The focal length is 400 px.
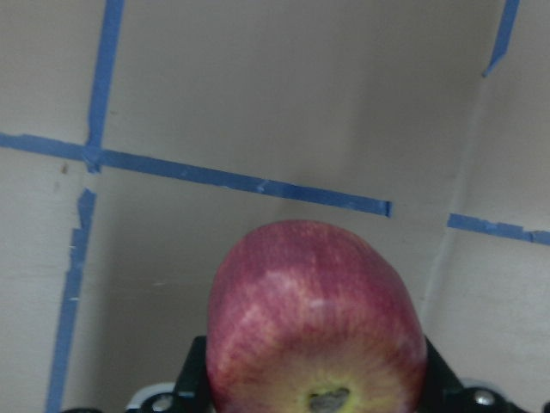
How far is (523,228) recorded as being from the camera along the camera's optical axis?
288mm

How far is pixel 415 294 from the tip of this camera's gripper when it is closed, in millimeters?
150

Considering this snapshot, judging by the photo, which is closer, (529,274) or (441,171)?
(441,171)

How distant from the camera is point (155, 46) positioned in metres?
0.237

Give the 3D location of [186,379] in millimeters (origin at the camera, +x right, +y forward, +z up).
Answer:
(-27, 121, -52)

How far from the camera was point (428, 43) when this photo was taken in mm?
259

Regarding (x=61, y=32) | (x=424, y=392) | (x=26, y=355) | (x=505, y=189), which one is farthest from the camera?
(x=505, y=189)

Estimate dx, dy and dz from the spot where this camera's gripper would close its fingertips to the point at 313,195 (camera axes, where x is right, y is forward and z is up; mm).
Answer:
(11, 103, 66)

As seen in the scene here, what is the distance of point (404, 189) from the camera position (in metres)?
0.271

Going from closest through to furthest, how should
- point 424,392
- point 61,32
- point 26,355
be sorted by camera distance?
point 424,392, point 61,32, point 26,355

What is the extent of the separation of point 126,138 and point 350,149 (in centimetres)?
14.1

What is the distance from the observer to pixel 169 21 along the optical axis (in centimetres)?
23.6

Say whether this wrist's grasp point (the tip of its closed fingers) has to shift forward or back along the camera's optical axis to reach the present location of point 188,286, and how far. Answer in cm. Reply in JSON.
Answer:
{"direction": "forward", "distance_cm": 10.0}

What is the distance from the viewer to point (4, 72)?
0.747ft

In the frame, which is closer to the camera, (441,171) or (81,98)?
(81,98)

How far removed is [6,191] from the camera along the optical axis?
0.777 ft

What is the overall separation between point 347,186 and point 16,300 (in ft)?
0.726

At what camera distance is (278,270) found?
0.133 metres

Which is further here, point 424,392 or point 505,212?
point 505,212

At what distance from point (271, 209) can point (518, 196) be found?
0.581 feet

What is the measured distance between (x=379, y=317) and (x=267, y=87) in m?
0.171

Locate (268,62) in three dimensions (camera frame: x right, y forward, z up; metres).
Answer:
(-0.005, 0.247, 0.090)

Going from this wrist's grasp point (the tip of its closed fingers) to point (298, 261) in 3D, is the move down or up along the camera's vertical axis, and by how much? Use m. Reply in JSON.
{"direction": "up", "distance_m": 0.040}

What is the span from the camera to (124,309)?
0.257 meters

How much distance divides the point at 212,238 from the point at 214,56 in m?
0.113

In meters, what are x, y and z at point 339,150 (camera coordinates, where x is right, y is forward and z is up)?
(0.040, 0.261, 0.038)

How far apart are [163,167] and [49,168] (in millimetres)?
67
